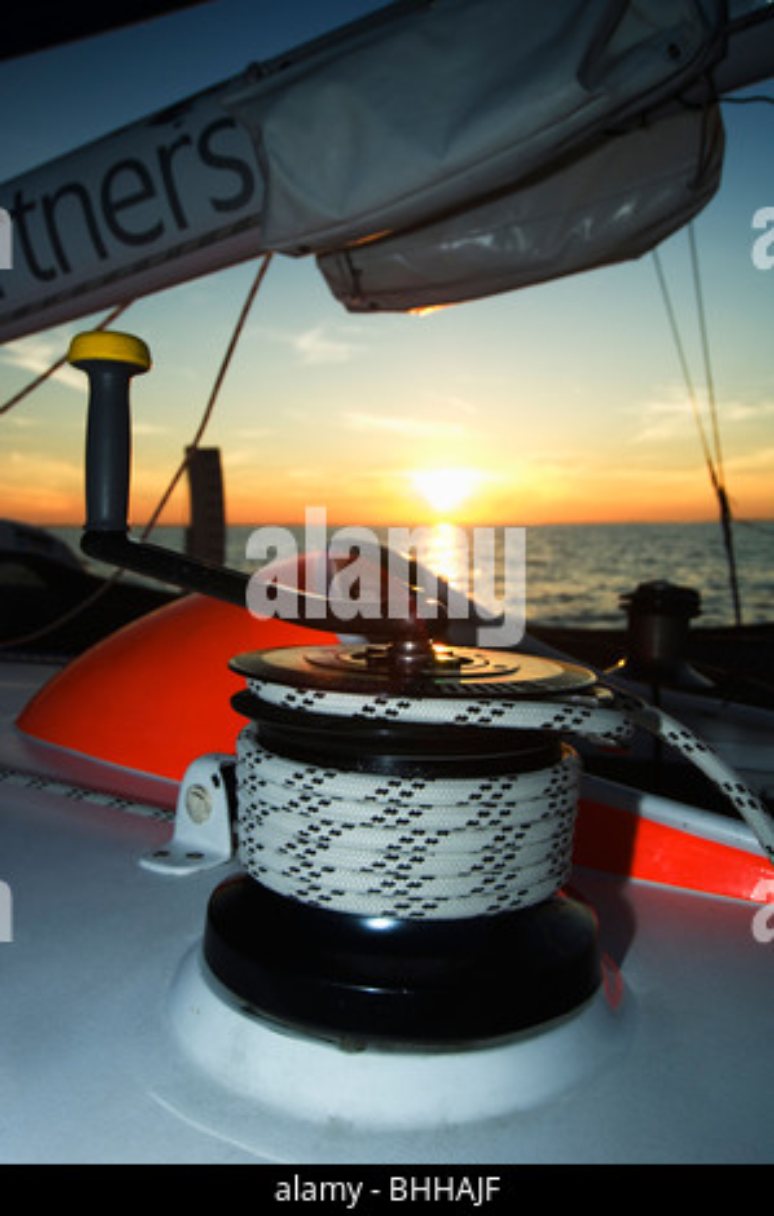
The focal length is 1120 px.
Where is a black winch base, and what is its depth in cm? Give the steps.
Pixel: (402, 968)
Edge pixels: (205, 958), (599, 979)
Apparent size = √((599 - 205)² + (979 - 958)²) = 395 px
True size ≈ 18.0 cm
Depth = focal length × true size / apparent size = 1120 × 18.0 / 395 = 51.0 cm
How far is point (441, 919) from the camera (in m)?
0.525
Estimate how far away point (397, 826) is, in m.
0.518
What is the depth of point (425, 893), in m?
0.522
